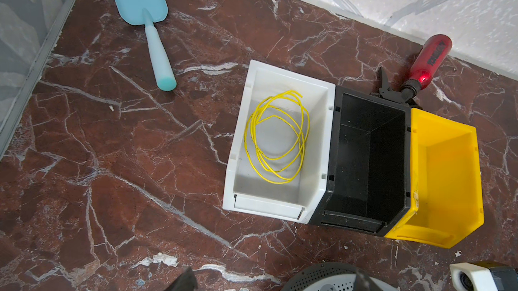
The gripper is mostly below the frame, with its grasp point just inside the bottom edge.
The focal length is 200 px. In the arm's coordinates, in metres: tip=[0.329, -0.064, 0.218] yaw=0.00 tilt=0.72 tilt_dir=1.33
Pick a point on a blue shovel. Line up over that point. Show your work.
Blue shovel: at (141, 4)
Going straight down, the gripper lands at: (240, 241)
Error right in the image ≈ -0.165 m
Error up in the image ≈ 0.334 m
Image right, in the arm's axes = (cos(yaw), sin(yaw)) = (cos(0.00), sin(0.00)) = (1.000, 0.000)
Image up, in the arm's axes = (-sin(yaw), cos(yaw)) = (0.000, 1.000)
Move = error right × image right + error up × image up = -0.165 × (1.000, 0.000) + 0.334 × (0.000, 1.000) = (-0.165, 0.334) m
Goal = tip + move = (0.329, -0.064) + (-0.165, 0.334) = (0.164, 0.270) m
Distance to move = √((-0.165)² + 0.334²) = 0.373 m
Lined up to begin with (within 0.02 m)? 0.373 ≥ 0.02, so no
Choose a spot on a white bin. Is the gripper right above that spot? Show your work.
White bin: at (281, 206)
Going straight down, the gripper lands at: (240, 241)
Error right in the image ≈ 0.049 m
Error up in the image ≈ 0.045 m
Image right, in the arm's axes = (cos(yaw), sin(yaw)) = (cos(0.00), sin(0.00)) = (1.000, 0.000)
Image up, in the arm's axes = (-sin(yaw), cos(yaw)) = (0.000, 1.000)
Move = error right × image right + error up × image up = 0.049 × (1.000, 0.000) + 0.045 × (0.000, 1.000) = (0.049, 0.045) m
Goal = tip + move = (0.329, -0.064) + (0.049, 0.045) = (0.378, -0.019) m
Distance to move = √(0.049² + 0.045²) = 0.067 m
Lined up (within 0.02 m)? 0.067 ≥ 0.02, so no
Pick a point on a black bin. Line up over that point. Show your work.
Black bin: at (365, 201)
Going straight down, the gripper lands at: (240, 241)
Error right in the image ≈ 0.207 m
Error up in the image ≈ 0.056 m
Image right, in the arm's axes = (cos(yaw), sin(yaw)) = (cos(0.00), sin(0.00)) = (1.000, 0.000)
Image up, in the arm's axes = (-sin(yaw), cos(yaw)) = (0.000, 1.000)
Move = error right × image right + error up × image up = 0.207 × (1.000, 0.000) + 0.056 × (0.000, 1.000) = (0.207, 0.056) m
Goal = tip + move = (0.329, -0.064) + (0.207, 0.056) = (0.536, -0.008) m
Distance to move = √(0.207² + 0.056²) = 0.214 m
Lined up to begin with (within 0.02 m)? 0.214 ≥ 0.02, so no
